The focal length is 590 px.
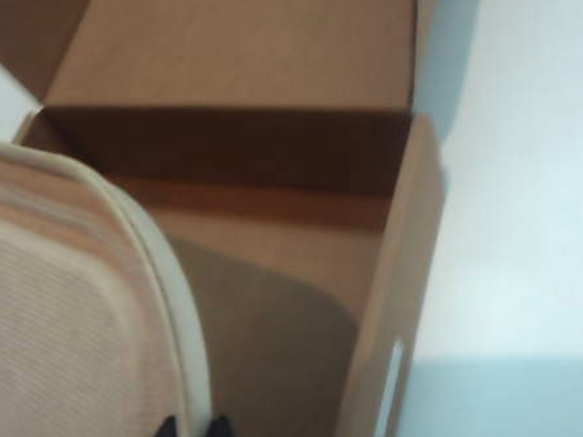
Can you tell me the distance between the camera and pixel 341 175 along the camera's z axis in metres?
0.265

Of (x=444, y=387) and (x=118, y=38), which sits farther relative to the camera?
(x=118, y=38)

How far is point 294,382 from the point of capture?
24.6 centimetres

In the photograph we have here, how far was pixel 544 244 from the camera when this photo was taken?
24.0 cm

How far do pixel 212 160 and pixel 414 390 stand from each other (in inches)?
5.47

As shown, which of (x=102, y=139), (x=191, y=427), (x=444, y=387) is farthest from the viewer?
(x=102, y=139)

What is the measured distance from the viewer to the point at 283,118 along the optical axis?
24.2cm

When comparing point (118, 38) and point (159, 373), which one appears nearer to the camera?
point (159, 373)

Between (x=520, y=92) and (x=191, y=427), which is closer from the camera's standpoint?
(x=191, y=427)

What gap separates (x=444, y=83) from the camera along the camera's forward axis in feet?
0.959

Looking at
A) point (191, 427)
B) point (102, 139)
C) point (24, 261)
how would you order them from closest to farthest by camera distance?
point (191, 427)
point (24, 261)
point (102, 139)

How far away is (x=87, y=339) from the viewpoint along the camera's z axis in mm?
132

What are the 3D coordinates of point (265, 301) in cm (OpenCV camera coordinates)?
(-1.2, 3.7, 26.8)

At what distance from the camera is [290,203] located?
0.946 feet

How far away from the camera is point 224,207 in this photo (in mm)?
301

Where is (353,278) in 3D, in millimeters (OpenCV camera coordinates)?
(26, 26, 258)

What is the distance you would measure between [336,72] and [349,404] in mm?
128

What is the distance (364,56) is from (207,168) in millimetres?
102

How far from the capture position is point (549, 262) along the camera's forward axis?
0.774 feet

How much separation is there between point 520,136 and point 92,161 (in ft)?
0.728

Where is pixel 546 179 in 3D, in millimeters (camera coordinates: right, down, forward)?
(104, -16, 251)

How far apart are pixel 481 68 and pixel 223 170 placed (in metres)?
0.132

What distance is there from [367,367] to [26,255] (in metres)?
0.101
